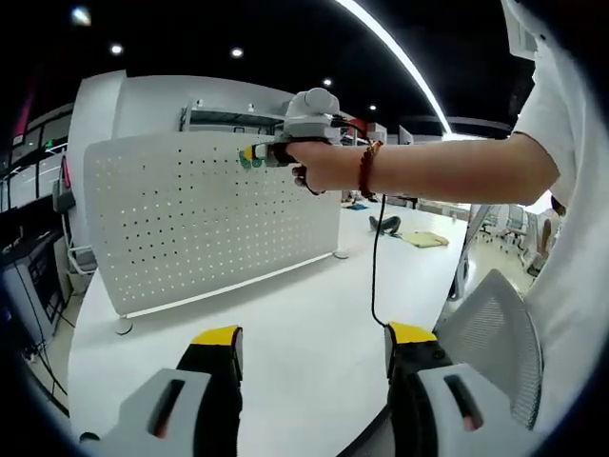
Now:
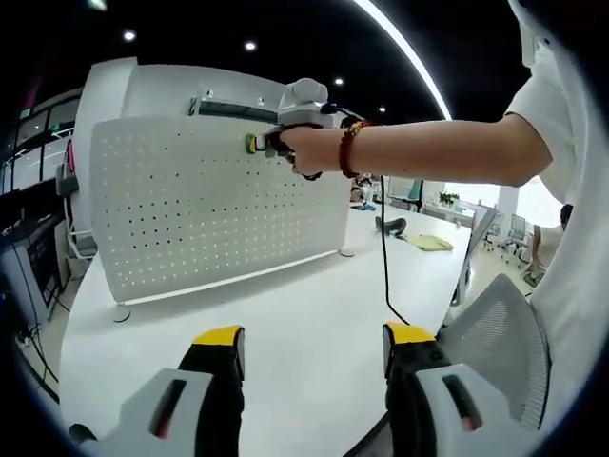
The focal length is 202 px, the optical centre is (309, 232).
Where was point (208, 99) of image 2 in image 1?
[199, 108]
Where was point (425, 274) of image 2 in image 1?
[421, 271]
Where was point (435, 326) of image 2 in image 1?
[431, 322]
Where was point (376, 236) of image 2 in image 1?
[370, 236]
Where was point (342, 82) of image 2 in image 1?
[330, 83]
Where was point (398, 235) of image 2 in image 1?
[392, 233]
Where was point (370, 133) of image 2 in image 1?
moved
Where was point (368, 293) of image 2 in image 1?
[363, 294]
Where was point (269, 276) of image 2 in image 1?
[265, 282]
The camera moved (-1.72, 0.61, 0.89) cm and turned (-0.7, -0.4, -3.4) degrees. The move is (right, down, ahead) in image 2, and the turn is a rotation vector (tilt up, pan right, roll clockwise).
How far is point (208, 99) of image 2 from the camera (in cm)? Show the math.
Match in image 1: (199, 108)
Lens distortion: too large to triangulate
Depth by eye ≈ 162.6 cm
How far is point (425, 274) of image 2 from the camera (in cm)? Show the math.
Match in image 1: (421, 271)
Lens distortion: too large to triangulate
Depth by eye ≈ 57.3 cm
